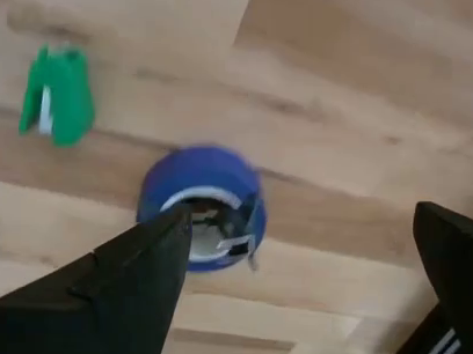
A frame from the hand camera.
Operator: Along the tool's pointing axis, how far past the tip is the purple-blue tape roll @ <201, 222>?
(A) 5.1 centimetres
(B) 1.6 centimetres
(C) 2.8 centimetres
(D) 0.9 centimetres
Robot: A
Operator: Left or right: where is the purple-blue tape roll @ <201, 222> relative to the jaws?
(A) right
(B) left
Robot: B
Operator: wrist cam: the purple-blue tape roll @ <201, 222> above or below the jaws' center line, how far
(A) down: 3.3 centimetres
(B) up: 3.3 centimetres
Robot: A
